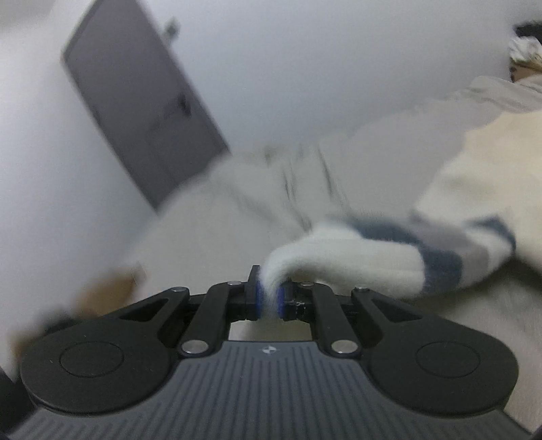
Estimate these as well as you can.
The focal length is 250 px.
The surface at (304, 28) is at a depth of 900 millimeters.
The camera is separated from the grey door at (142, 112) by 1425 millimeters.
Looking through the camera, the surface at (197, 29) is about 1002 millimeters away.
Taking depth into account, the surface at (95, 126) and the grey door at (142, 112) are 478 millimeters apart.
From where the picture was taken, the surface at (209, 354) is about 58 millimeters away.
A straight line from the surface at (434, 132) to the surface at (202, 142) would be 1329 millimeters long.
The camera depth at the surface at (202, 142) is 1480 millimeters.
The vector from the surface at (128, 33) to the surface at (197, 29) has a length of 527 millimeters.
